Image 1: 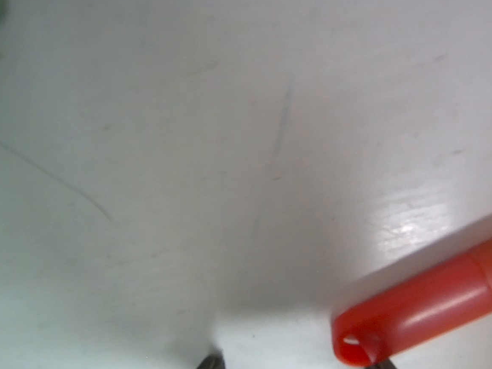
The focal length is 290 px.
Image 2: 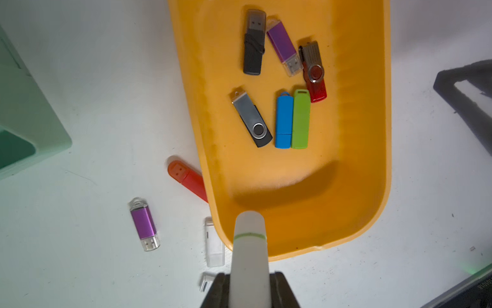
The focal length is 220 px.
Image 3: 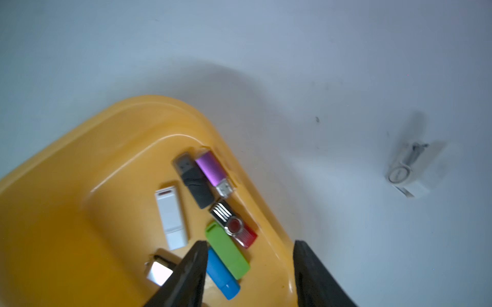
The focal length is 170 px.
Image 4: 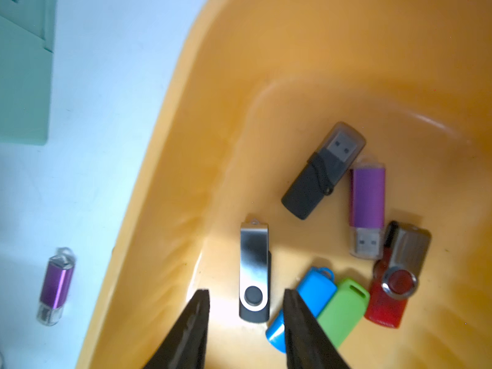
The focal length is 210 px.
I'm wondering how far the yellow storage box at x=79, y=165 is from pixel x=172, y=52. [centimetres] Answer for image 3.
Roughly 12.9 cm in a straight line.
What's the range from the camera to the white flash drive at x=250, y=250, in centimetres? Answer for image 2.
Roughly 9.2 cm.
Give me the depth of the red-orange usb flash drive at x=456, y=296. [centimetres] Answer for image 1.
Its depth is about 6.2 cm.
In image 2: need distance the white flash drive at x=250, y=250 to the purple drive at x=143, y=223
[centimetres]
About 17.5 cm, straight-line.
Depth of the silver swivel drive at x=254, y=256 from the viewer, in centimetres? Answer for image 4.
The silver swivel drive at x=254, y=256 sits about 12.4 cm away.
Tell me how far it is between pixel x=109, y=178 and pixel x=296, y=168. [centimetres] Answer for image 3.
Somewhere around 18.9 cm.
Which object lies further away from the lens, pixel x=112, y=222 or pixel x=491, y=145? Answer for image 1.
Pixel x=112, y=222 is the farther one.
